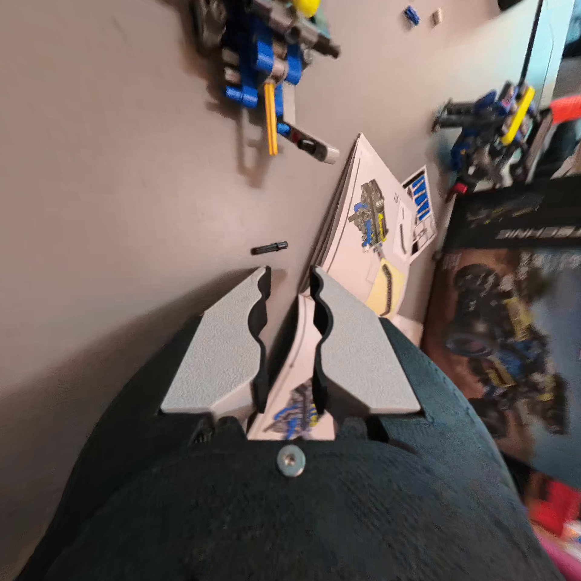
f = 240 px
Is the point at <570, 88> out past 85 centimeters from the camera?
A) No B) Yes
B

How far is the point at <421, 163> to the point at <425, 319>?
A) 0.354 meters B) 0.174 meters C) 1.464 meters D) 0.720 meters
B

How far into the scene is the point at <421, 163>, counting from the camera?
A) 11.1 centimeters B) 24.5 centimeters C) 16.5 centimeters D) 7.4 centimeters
B

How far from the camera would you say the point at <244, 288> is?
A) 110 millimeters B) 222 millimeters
A

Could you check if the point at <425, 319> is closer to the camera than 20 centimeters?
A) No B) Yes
A

